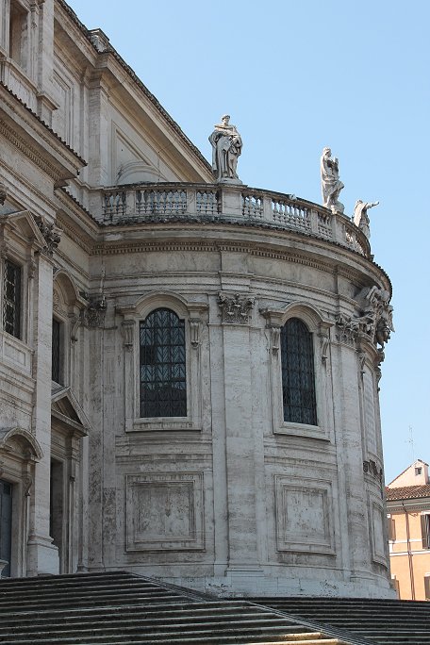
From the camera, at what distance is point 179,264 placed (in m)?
29.8

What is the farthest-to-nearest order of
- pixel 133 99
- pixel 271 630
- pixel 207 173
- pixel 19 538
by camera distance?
pixel 207 173
pixel 133 99
pixel 19 538
pixel 271 630

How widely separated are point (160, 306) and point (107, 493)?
457cm

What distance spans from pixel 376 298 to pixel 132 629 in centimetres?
1863

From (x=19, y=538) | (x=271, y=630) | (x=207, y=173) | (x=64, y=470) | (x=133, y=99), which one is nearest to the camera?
(x=271, y=630)

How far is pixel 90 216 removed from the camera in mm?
29016

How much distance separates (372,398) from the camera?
3309 centimetres

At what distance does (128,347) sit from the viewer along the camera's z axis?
29.2 meters

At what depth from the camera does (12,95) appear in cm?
2283

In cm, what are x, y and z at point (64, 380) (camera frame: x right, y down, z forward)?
(-331, 128, 2781)

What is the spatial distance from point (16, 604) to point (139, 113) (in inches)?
739

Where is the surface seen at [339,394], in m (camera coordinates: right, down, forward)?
(3.02, 1.76, 30.78)

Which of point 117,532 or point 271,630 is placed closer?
point 271,630

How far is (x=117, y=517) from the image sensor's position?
28.1m

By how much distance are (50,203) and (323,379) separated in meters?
8.98

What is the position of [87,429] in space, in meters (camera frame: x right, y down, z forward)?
(-2.84, 2.38, 28.09)

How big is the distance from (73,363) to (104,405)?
4.15 ft

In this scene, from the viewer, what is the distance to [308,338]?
101ft

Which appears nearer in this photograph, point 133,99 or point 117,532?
point 117,532

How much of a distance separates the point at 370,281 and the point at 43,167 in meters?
11.1

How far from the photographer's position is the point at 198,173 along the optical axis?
38.4 metres

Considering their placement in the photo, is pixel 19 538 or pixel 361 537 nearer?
pixel 19 538

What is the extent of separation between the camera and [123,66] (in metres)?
32.3
